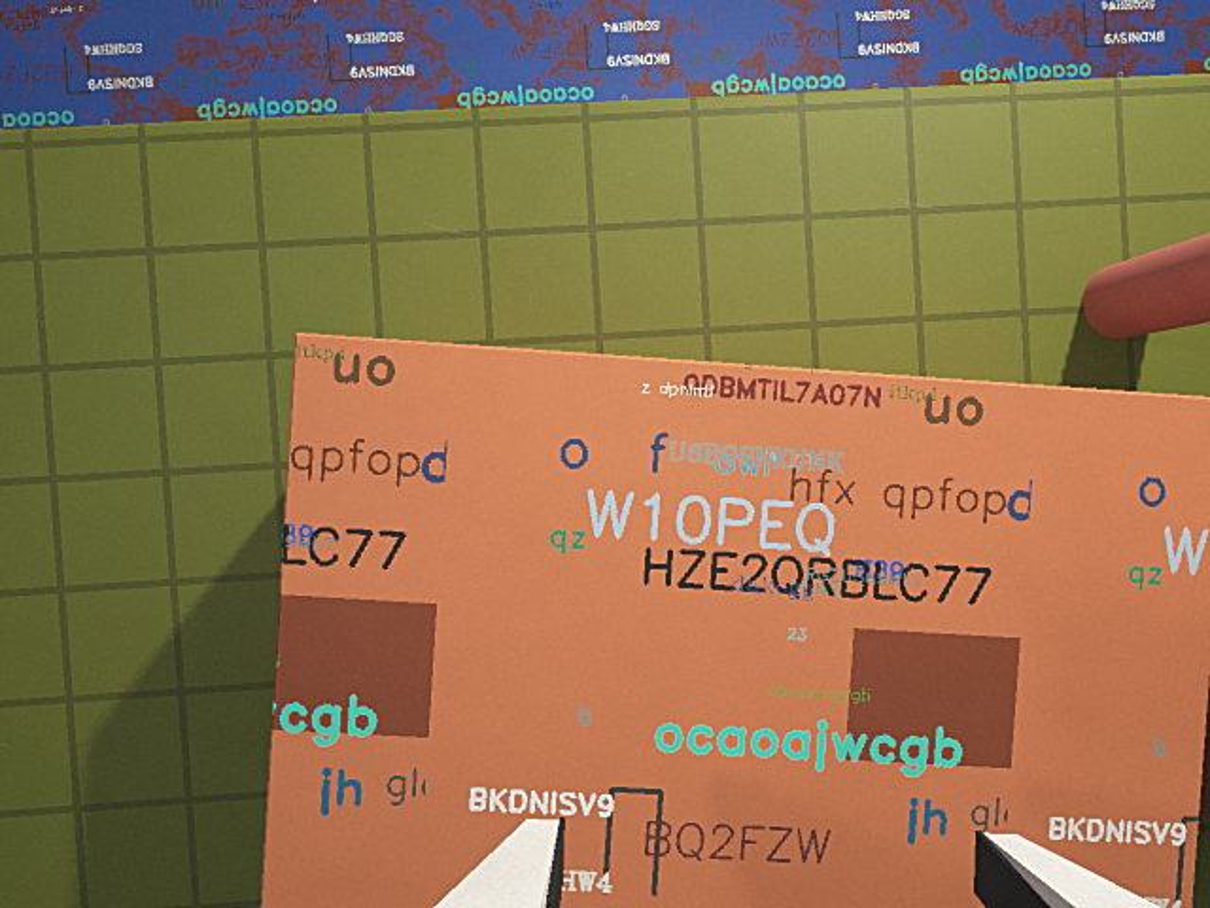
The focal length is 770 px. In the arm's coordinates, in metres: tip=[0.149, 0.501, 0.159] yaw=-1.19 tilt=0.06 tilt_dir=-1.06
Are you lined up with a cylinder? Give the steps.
Cylinder: at (1152, 292)
Where the gripper would land: (694, 695)
Gap right in the image ≈ 0.168 m
Gap up in the image ≈ 0.126 m
Image right, in the arm's axes = (cos(yaw), sin(yaw)) = (cos(-1.19), sin(-1.19)) = (0.372, -0.928)
Image up, in the arm's axes = (-sin(yaw), cos(yaw)) = (0.928, 0.372)
Move = gap right * image right + gap up * image up = 0.168 * (0.372, -0.928) + 0.126 * (0.928, 0.372) = (0.179, -0.109) m
Goal = tip + move = (0.149, 0.501) + (0.179, -0.109) = (0.328, 0.392) m
Distance to move = sqrt(0.179^2 + (-0.109)^2) = 0.210 m
Lined up (within 0.02 m)? 0.210 >= 0.02, so no
